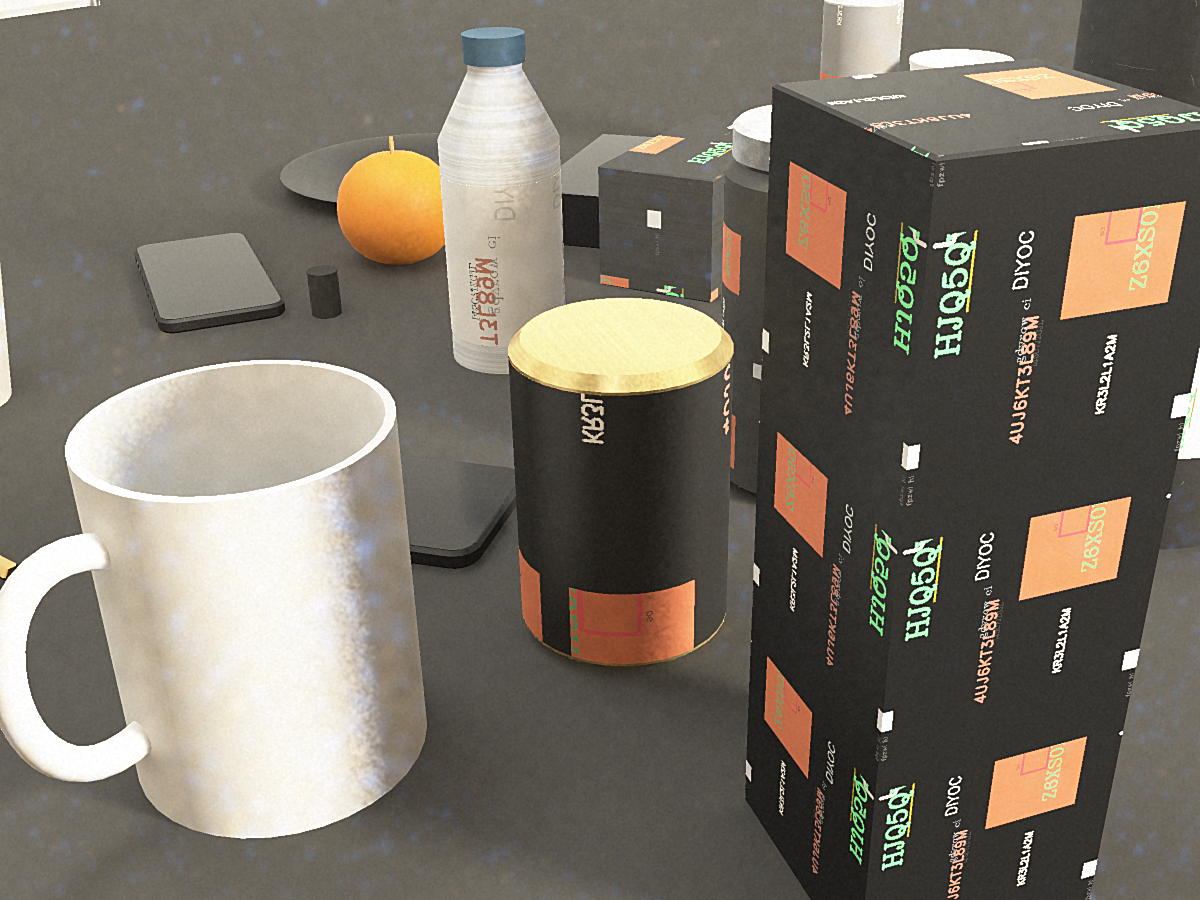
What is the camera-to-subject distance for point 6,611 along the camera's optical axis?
34.3cm

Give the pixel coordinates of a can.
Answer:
(622, 478)

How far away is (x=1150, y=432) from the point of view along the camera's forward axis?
0.965 ft

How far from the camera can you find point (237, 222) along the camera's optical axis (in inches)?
36.19

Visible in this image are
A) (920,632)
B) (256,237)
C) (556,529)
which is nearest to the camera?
(920,632)

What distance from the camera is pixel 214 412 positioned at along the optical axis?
0.421 meters

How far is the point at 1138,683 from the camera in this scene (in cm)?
44.7

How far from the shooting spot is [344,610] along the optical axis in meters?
0.370

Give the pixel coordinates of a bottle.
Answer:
[499,201]

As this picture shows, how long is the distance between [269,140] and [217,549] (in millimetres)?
843

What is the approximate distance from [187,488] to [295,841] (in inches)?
4.55

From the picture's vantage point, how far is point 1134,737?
0.423 meters

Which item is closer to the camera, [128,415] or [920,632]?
[920,632]

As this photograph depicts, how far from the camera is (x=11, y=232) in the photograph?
909mm

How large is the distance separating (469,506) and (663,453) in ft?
0.483

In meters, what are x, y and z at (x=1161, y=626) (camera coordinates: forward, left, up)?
(0.476, -0.199, -0.063)

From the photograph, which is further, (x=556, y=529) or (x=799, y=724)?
(x=556, y=529)

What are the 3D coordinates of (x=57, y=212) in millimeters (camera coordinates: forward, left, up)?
(948, 384, 168)

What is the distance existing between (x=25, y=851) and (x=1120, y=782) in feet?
1.062
